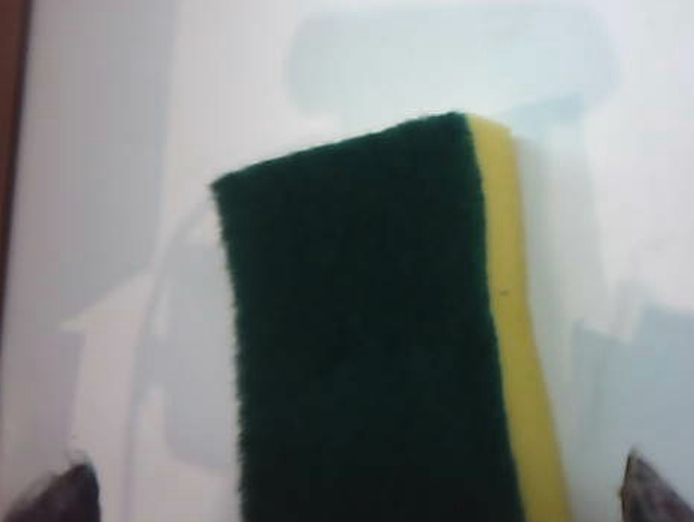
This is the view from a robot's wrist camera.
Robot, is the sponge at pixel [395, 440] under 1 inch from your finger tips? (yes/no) no
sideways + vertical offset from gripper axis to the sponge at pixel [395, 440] 0.1 inches right, 1.4 inches down
